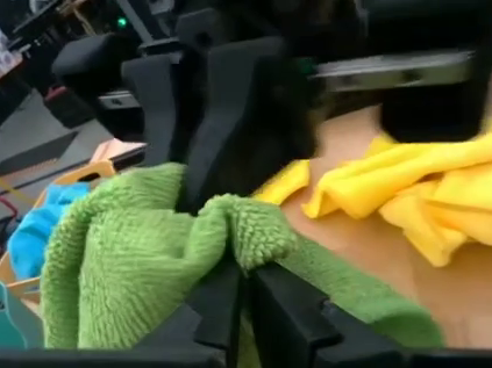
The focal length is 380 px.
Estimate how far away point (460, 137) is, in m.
0.140
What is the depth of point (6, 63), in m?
4.371
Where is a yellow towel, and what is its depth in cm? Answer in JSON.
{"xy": [484, 189], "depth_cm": 26.1}
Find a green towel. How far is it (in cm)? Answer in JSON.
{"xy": [133, 252], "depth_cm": 10.3}
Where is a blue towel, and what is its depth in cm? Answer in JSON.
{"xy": [29, 238], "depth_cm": 48.3}
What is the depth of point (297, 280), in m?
0.085
